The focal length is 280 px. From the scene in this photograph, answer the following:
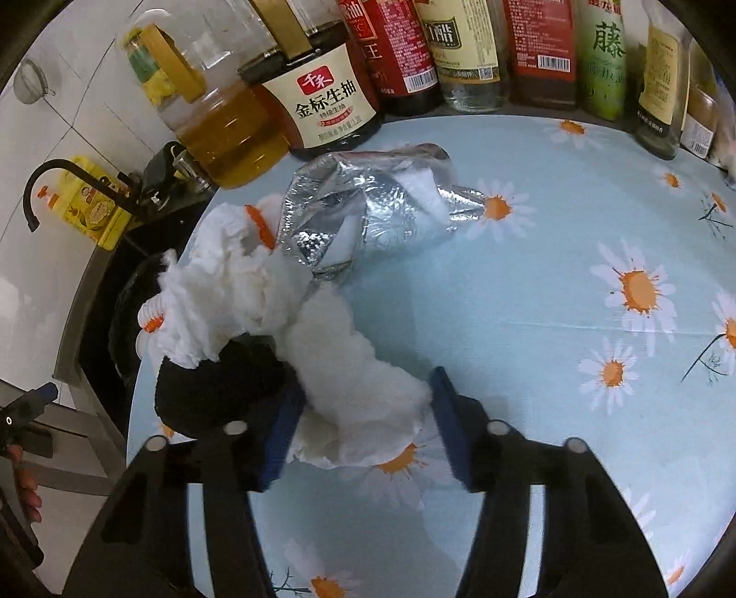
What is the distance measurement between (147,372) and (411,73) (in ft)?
1.205

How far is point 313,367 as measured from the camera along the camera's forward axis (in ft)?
0.387

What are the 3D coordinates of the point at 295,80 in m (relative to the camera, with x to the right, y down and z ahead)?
(-0.051, -0.168, 0.157)

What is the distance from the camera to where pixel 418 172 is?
118 millimetres

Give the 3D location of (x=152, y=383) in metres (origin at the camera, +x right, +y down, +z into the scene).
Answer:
(-0.198, 0.074, 0.203)

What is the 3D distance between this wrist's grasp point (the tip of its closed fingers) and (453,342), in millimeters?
46

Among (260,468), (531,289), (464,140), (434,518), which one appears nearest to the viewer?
(260,468)

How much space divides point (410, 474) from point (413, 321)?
0.253 feet

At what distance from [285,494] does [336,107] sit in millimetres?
272

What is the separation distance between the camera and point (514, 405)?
0.110 meters

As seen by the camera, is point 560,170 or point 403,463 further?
point 560,170

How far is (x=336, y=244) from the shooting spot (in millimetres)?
123

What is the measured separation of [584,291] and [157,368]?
0.258 meters

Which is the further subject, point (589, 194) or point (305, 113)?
point (305, 113)

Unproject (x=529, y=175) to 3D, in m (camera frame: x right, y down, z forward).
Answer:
(0.112, -0.088, 0.154)

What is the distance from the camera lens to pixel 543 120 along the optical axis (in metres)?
0.169

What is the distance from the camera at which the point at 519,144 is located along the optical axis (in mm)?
167

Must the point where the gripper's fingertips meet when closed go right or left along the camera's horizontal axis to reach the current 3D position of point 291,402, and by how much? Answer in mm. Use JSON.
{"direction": "left", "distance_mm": 29}

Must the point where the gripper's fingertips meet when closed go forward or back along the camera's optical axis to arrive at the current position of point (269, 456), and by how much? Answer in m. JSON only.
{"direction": "back", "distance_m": 0.058}

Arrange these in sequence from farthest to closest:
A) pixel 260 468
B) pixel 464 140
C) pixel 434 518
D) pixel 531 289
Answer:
pixel 464 140 > pixel 531 289 > pixel 434 518 > pixel 260 468

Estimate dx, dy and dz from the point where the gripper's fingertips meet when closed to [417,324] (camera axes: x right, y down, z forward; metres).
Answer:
(0.026, -0.026, 0.014)

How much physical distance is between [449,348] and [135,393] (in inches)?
11.48

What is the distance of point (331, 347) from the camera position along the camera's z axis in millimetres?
122

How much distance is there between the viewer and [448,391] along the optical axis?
97mm

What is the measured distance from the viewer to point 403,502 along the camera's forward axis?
0.109 meters

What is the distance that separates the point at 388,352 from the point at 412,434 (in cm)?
4.6

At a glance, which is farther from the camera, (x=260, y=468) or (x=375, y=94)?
(x=375, y=94)
